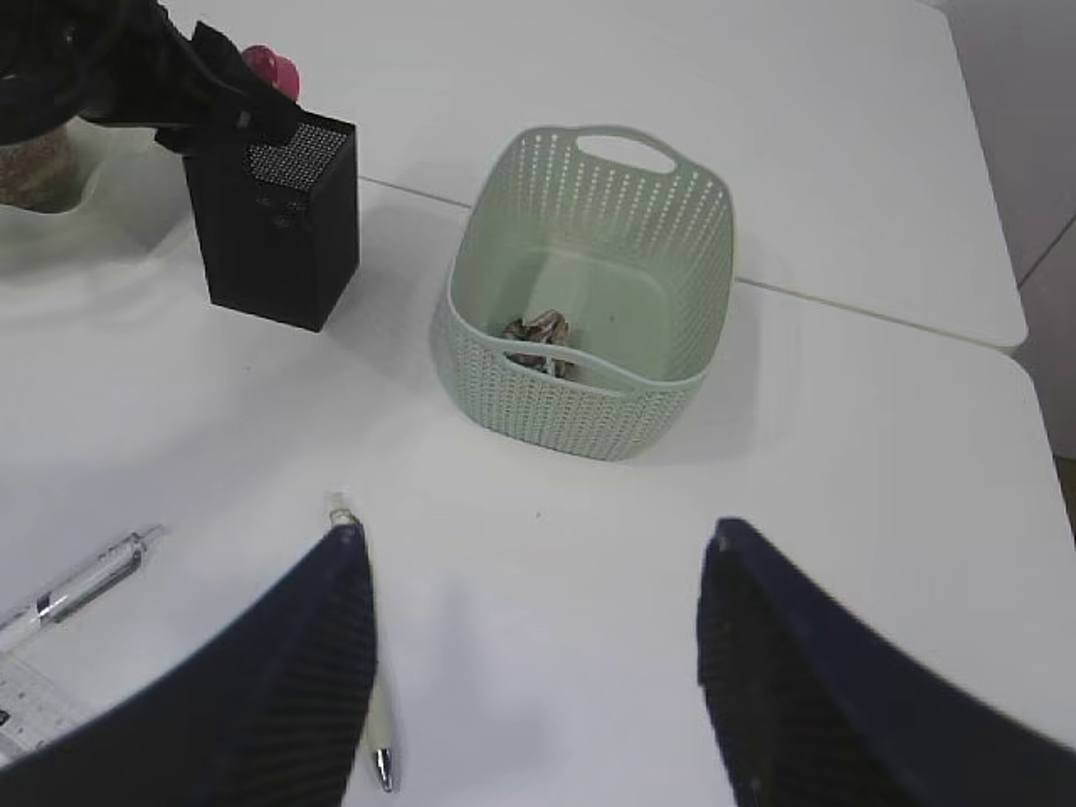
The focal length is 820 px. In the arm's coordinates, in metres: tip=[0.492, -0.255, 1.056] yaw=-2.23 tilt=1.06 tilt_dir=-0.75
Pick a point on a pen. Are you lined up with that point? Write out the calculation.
Pen: pixel (385, 740)
Spot straight below the gripper: below the image
Gap right in the image ≈ -0.020 m
Gap up in the image ≈ 0.032 m
Image right, in the arm's axes = (cos(yaw), sin(yaw)) = (cos(-2.23), sin(-2.23)) = (-0.612, -0.790)
Image up, in the arm's axes = (-sin(yaw), cos(yaw)) = (0.790, -0.612)
Move = gap right × image right + gap up × image up = -0.020 × (-0.612, -0.790) + 0.032 × (0.790, -0.612) = (0.038, -0.004) m
New position = tip + move = (0.492, -0.255) + (0.038, -0.004) = (0.530, -0.259) m
Distance to move = √(0.038² + (-0.004)²) = 0.038 m
Lined up (within 0.02 m)? 0.038 ≥ 0.02, so no
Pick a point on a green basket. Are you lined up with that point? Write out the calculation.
Green basket: pixel (579, 404)
Spot straight below the gripper: below the image
Gap right in the image ≈ 0.067 m
Gap up in the image ≈ 0.188 m
Image right, in the arm's axes = (cos(yaw), sin(yaw)) = (cos(-2.23), sin(-2.23)) = (-0.612, -0.790)
Image up, in the arm's axes = (-sin(yaw), cos(yaw)) = (0.790, -0.612)
Move = gap right × image right + gap up × image up = 0.067 × (-0.612, -0.790) + 0.188 × (0.790, -0.612) = (0.108, -0.168) m
New position = tip + move = (0.492, -0.255) + (0.108, -0.168) = (0.600, -0.423) m
Distance to move = √(0.108² + (-0.168)²) = 0.200 m
Lined up (within 0.02 m)? 0.200 ≥ 0.02, so no
